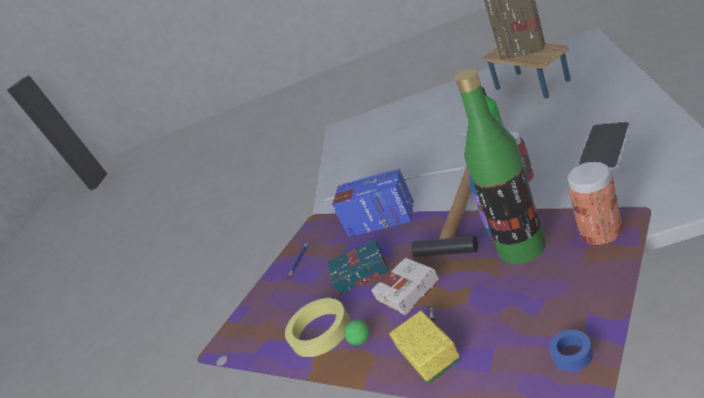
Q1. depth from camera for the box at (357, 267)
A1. 98.4 centimetres

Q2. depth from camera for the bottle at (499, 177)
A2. 78.5 centimetres

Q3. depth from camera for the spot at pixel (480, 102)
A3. 75.5 centimetres

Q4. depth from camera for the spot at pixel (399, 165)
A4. 127.6 centimetres

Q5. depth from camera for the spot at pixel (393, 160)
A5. 130.5 centimetres

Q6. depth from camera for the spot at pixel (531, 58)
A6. 124.5 centimetres

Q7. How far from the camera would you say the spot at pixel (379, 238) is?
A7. 107.7 centimetres

